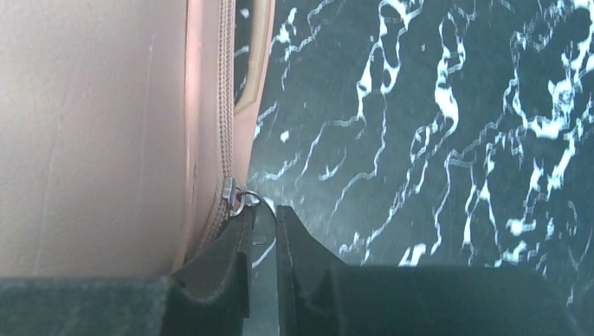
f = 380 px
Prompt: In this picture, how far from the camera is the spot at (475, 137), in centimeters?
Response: 28.2

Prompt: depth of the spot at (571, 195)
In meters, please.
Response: 0.291

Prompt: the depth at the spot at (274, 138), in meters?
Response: 0.255

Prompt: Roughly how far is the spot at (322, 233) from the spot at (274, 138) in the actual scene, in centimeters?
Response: 7.2

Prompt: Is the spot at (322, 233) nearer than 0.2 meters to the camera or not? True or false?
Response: false

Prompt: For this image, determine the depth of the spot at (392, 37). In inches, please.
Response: 10.9

